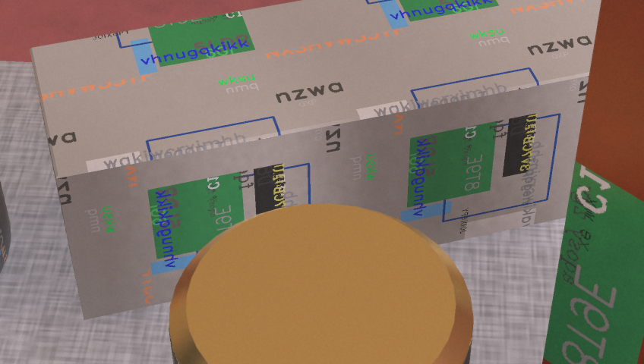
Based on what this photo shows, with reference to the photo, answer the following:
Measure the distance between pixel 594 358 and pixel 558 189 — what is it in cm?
15.5

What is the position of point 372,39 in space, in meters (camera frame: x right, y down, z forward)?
(0.016, -0.047, 0.459)

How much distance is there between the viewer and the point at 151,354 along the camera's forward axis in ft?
1.481

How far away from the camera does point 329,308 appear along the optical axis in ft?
0.988

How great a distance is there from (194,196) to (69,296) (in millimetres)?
65

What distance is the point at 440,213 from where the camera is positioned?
473mm

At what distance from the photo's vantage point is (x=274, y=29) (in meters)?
0.463

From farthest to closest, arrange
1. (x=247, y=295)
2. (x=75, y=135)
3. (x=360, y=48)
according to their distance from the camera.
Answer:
(x=360, y=48), (x=75, y=135), (x=247, y=295)

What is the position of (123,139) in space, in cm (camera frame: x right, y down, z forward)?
(-6.0, -1.3, 42.6)

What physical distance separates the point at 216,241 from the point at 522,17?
189mm

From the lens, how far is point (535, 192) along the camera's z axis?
1.569 ft

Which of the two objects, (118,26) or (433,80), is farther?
(118,26)

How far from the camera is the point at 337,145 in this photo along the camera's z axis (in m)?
0.437

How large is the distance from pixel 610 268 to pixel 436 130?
14.2cm

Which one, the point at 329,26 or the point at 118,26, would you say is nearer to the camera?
the point at 329,26

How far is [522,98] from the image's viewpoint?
44.5cm

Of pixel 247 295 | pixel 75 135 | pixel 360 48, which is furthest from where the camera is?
pixel 360 48

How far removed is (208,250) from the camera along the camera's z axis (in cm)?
31.3

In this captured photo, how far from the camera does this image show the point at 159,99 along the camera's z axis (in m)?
0.439

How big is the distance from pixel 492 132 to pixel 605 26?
18.1 centimetres

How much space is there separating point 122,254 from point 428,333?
0.563 ft

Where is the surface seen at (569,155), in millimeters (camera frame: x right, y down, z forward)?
(82, -9, 470)
